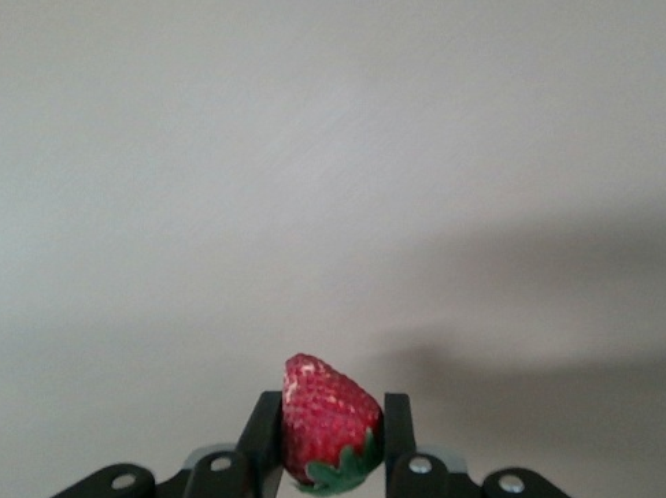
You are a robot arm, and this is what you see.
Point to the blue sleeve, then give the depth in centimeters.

I can't spot any blue sleeve.

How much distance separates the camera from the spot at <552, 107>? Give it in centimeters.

Approximately 18.7 centimetres.

